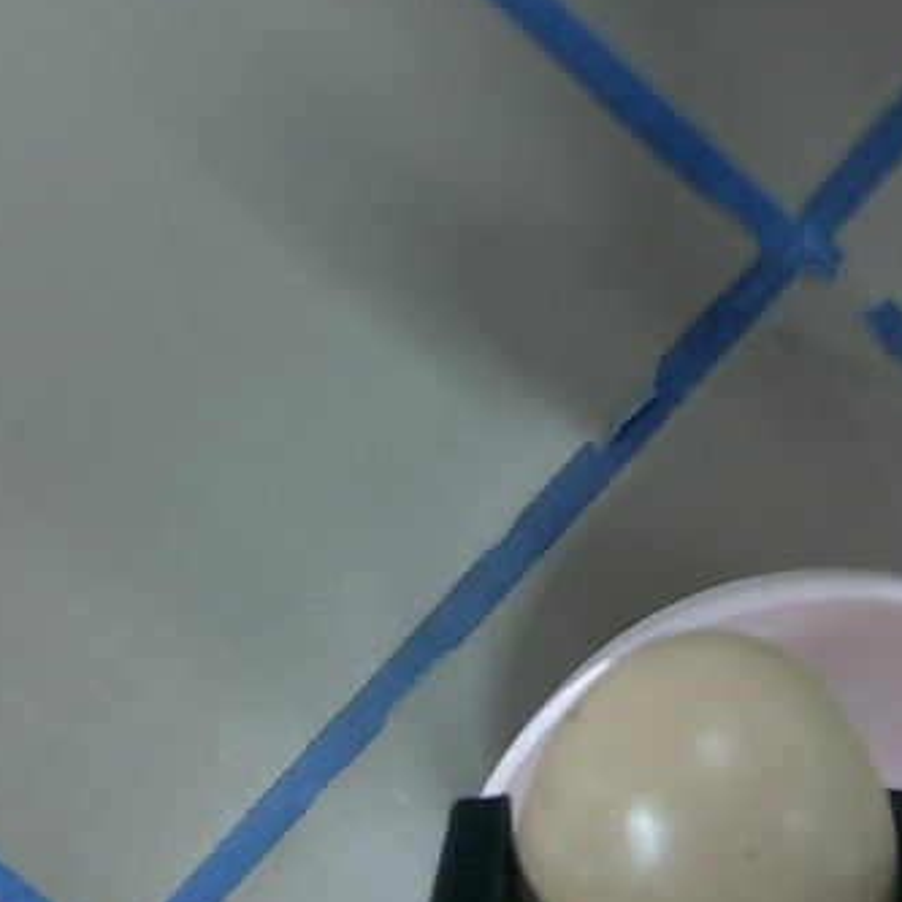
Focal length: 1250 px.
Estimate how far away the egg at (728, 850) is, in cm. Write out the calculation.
Physical size ≈ 4.2 cm
Edges: (518, 850), (895, 850)
Size in pixels = 895 - 518 = 377 px
Distance = focal length * physical size / size in pixels = 1250 * 4.2 / 377 = 13.9 cm
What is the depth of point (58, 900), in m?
0.30
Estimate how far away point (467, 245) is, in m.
0.28
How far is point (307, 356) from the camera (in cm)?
28.5
